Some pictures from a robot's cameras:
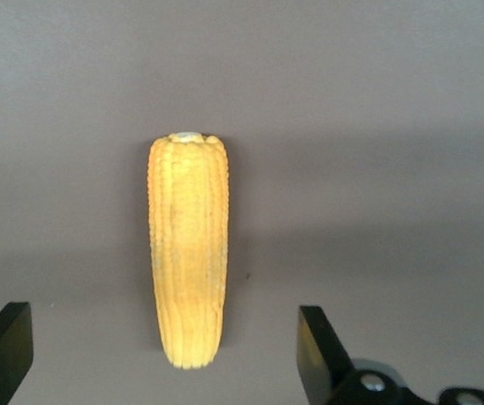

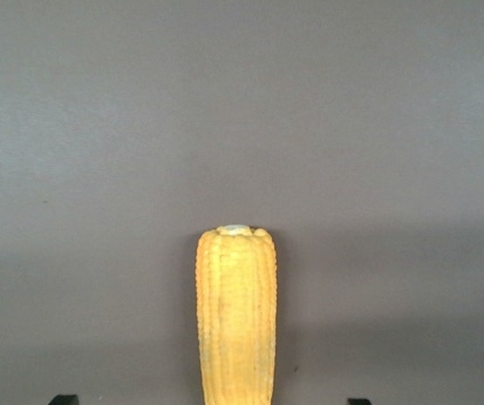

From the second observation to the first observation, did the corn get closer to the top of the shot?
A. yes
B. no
A
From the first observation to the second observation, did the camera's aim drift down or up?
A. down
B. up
B
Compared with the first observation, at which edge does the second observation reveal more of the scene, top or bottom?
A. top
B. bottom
A
